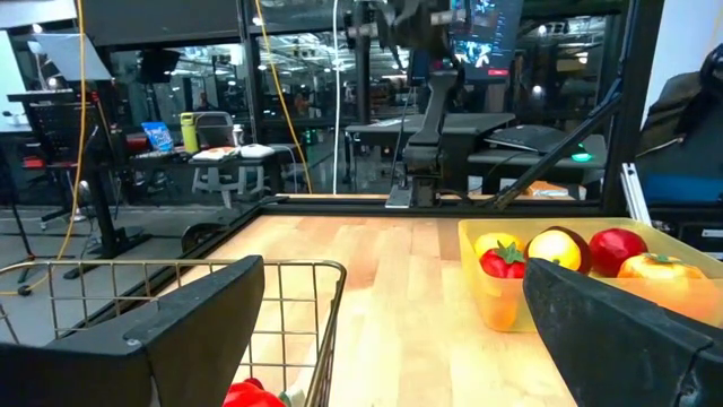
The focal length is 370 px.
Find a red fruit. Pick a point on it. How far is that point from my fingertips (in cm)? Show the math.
Where the fingertips would meet: at (398, 271), depth ≈ 11.0 cm
Red fruit: at (616, 243), depth ≈ 39.9 cm
Forward = object depth − fingertip depth = 39.9 − 11.0 = 28.9 cm
Right of the fingertips ≈ 26.7 cm
Down from the fingertips ≈ 2.1 cm
Straight-line distance = √(forward² + right² + down²) = √(28.9² + 26.7² + 2.1²) = 39.4 cm
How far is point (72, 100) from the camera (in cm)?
190.2
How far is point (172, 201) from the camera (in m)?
3.415
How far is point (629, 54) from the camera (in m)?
0.637
